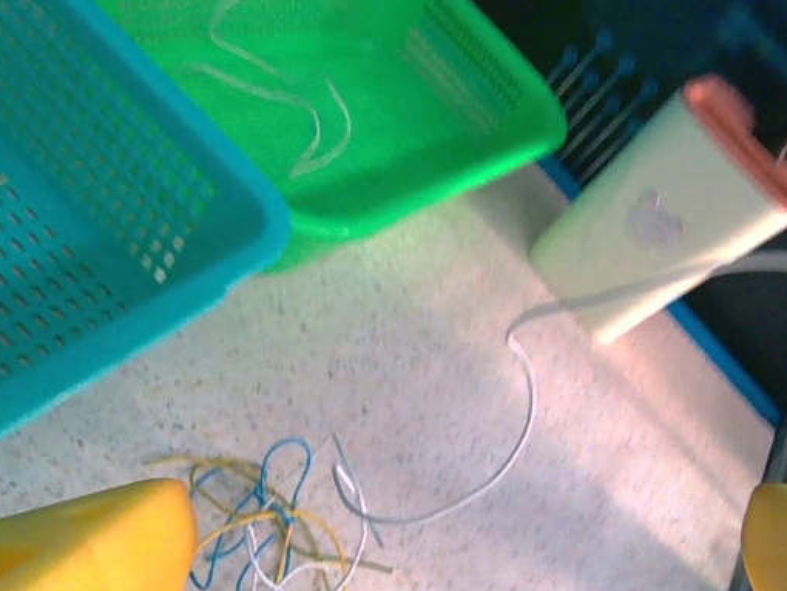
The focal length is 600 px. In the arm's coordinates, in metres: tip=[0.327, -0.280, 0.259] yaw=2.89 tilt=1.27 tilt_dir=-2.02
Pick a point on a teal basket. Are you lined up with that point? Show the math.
Teal basket: pixel (116, 215)
Going straight down, the gripper lands: below the image
Gap right in the image: about -0.099 m
Gap up in the image: about 0.213 m
Image right, in the arm's axes = (cos(yaw), sin(yaw)) = (cos(2.89), sin(2.89)) = (-0.969, 0.249)
Image up, in the arm's axes = (-sin(yaw), cos(yaw)) = (-0.249, -0.969)
Move = gap right * image right + gap up * image up = -0.099 * (-0.969, 0.249) + 0.213 * (-0.249, -0.969) = (0.043, -0.231) m
Target = tip + move = (0.327, -0.280) + (0.043, -0.231) = (0.370, -0.511) m
Distance to move = sqrt(0.043^2 + (-0.231)^2) = 0.235 m
Lined up (within 0.02 m)? 0.235 >= 0.02, so no
